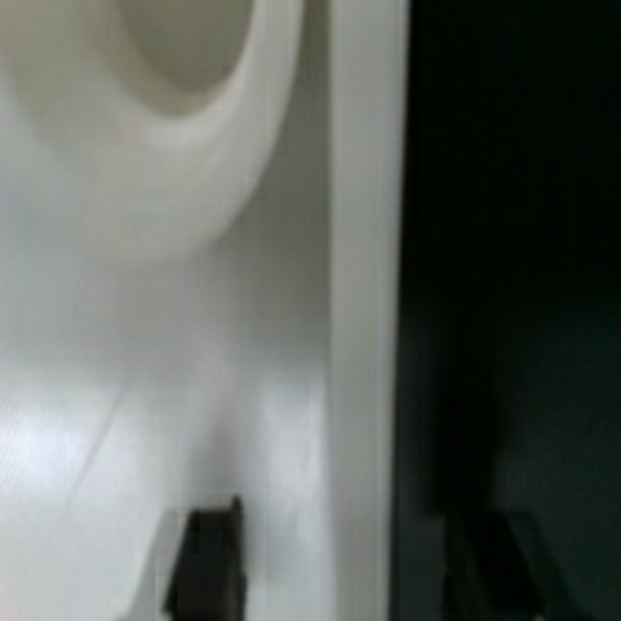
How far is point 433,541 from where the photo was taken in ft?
0.314

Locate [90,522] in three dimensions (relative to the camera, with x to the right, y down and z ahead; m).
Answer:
(-0.048, 0.026, 0.094)

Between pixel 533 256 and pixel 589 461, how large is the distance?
0.031 m

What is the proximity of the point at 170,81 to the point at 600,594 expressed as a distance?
4.33 inches

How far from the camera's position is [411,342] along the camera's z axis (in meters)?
0.086

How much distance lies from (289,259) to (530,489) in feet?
0.192

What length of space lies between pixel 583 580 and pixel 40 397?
0.389 feet

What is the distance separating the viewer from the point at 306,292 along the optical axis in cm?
8.3

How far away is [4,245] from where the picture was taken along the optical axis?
0.080m

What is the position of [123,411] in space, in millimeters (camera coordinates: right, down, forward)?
(-39, 12, 88)

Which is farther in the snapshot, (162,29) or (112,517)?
(112,517)

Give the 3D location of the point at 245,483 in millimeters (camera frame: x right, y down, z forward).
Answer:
(-15, 21, 92)

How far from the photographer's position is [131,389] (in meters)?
0.087

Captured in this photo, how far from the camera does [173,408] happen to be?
0.088 metres

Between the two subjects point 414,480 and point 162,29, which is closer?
point 162,29

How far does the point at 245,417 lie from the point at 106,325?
28 millimetres

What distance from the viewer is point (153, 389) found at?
87mm

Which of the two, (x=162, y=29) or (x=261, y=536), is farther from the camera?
(x=261, y=536)

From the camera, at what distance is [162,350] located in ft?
0.279

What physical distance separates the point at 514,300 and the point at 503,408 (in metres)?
0.013

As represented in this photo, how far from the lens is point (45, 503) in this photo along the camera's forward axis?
93 mm
